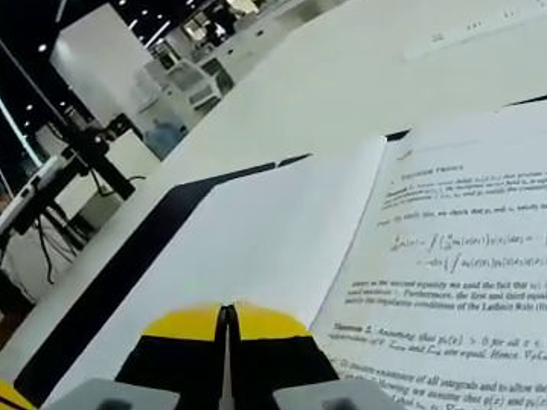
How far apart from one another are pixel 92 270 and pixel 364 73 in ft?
1.265

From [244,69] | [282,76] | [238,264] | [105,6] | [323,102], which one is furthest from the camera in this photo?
[105,6]

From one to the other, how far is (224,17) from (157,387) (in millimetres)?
5327

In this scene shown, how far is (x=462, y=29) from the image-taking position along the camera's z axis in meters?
0.236

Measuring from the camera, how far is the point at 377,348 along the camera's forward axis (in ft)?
0.320

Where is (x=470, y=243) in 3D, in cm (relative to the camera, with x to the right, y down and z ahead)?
(7.2, 1.6, 10.2)

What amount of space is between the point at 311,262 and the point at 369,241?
0.097ft

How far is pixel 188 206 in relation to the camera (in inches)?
12.57

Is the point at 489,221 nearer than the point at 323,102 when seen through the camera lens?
Yes

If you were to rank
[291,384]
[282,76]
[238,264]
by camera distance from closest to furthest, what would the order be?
[291,384] < [238,264] < [282,76]

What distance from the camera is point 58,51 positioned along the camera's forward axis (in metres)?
3.448

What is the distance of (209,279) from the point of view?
19.3 centimetres

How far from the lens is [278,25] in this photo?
2239 millimetres

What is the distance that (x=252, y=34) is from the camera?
2392 millimetres

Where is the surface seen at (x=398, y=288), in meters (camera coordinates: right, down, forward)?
(0.046, 0.031, 0.110)

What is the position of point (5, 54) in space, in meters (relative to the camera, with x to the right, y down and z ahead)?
(-0.485, -0.269, 0.389)

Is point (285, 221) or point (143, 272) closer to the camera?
point (285, 221)

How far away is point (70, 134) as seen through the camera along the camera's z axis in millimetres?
484

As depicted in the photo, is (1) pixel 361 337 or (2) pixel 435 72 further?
(2) pixel 435 72

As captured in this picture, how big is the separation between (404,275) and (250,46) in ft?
8.619

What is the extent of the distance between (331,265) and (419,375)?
0.221 feet

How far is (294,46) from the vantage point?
2.174 feet

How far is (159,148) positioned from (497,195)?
3.890m
